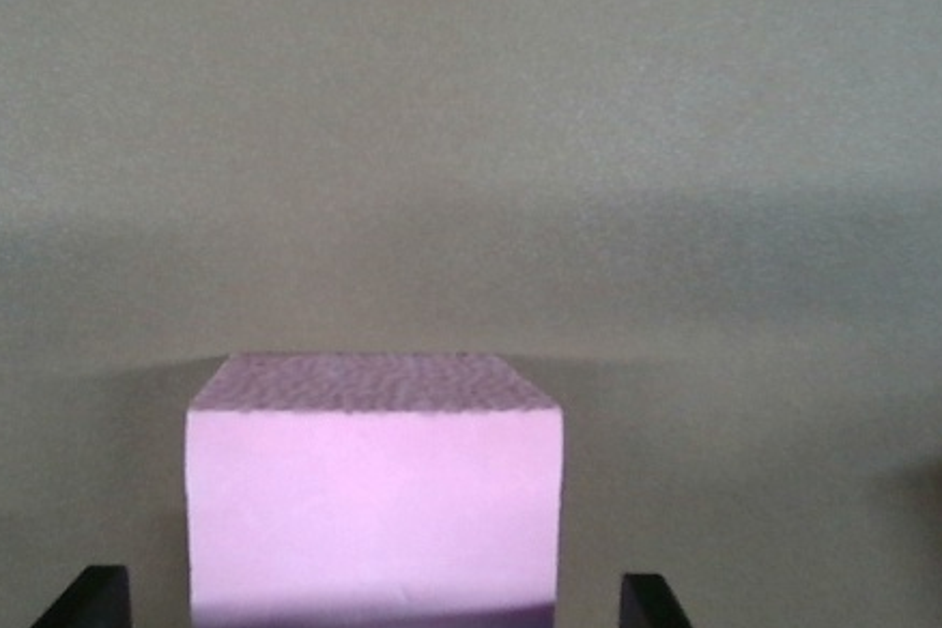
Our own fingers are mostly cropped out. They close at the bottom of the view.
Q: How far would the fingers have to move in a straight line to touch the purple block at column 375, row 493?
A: ~4.8cm
